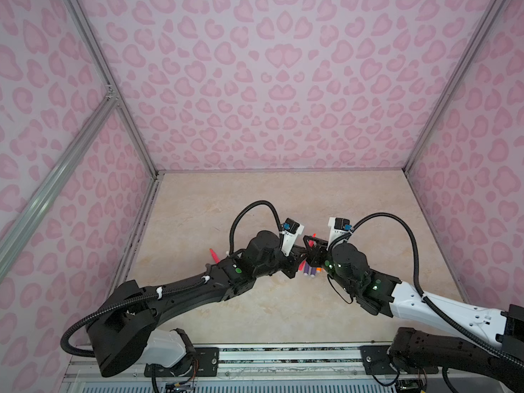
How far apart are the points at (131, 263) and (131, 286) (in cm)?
58.3
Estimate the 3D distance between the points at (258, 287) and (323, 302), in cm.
21.8
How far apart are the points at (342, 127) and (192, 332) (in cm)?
92.3
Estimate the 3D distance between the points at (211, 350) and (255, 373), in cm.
13.9
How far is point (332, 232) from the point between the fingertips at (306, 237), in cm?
10.9
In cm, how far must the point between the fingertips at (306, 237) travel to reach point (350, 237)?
14.8
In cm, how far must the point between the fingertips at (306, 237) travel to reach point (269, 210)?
19.6
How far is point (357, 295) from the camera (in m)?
0.591
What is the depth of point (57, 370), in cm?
71.4
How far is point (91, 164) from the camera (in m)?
0.861
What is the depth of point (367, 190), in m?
1.165
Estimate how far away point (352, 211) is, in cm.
108.7
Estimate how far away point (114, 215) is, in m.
0.982
